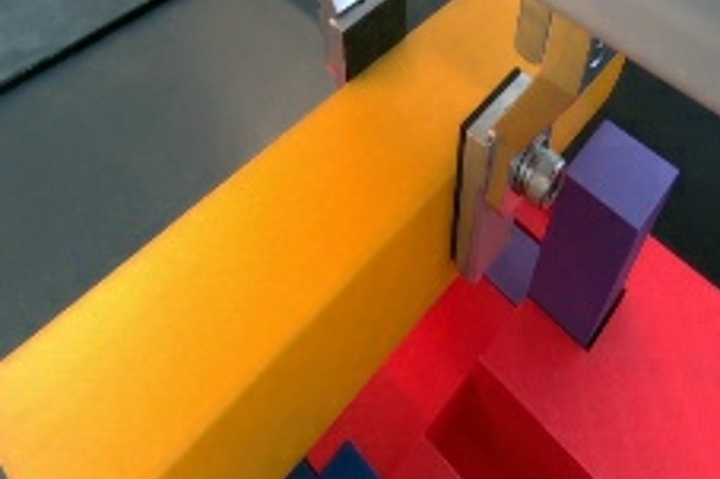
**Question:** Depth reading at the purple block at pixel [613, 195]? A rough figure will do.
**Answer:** 7 inches

